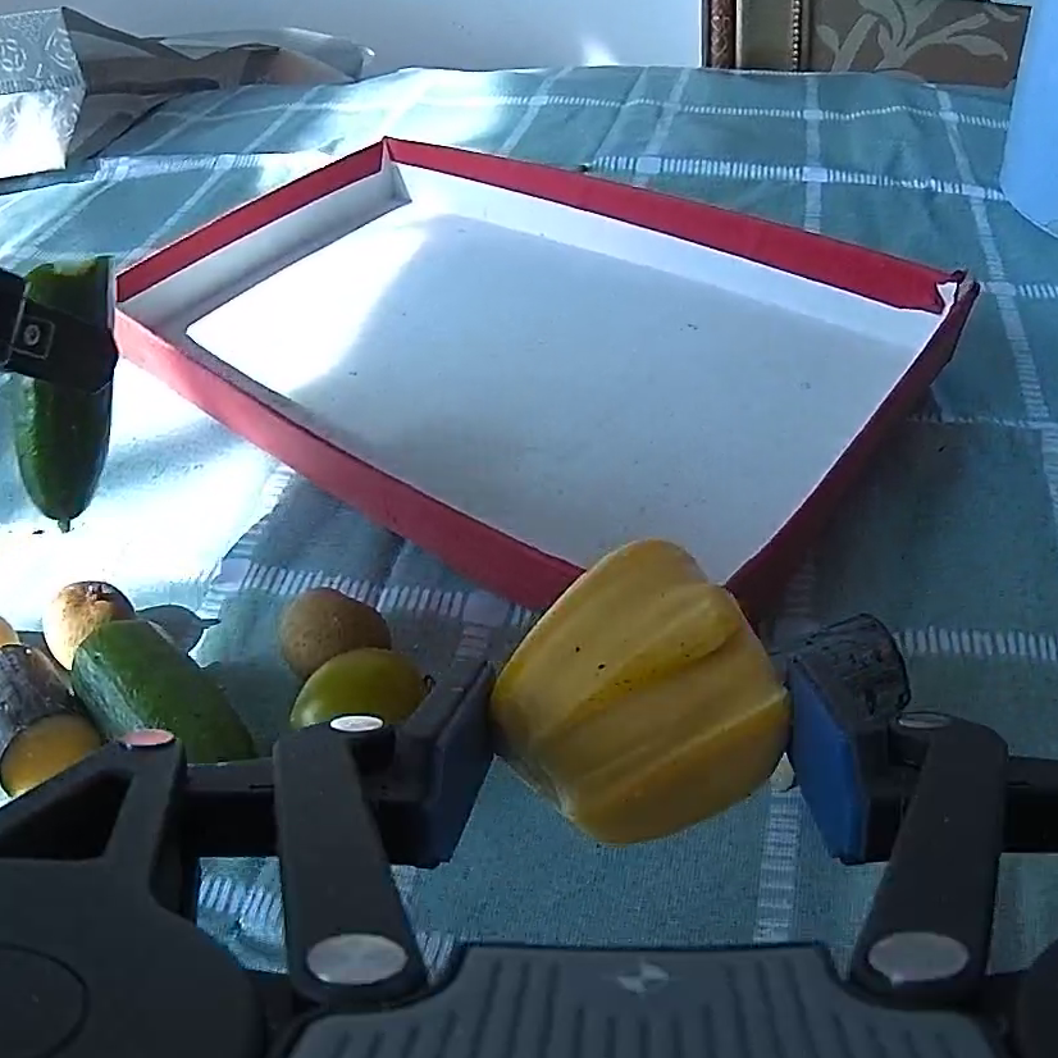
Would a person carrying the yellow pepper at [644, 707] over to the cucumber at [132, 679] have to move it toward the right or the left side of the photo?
left
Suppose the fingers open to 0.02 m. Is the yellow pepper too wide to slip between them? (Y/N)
Y
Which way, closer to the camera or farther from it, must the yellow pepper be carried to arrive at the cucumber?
farther
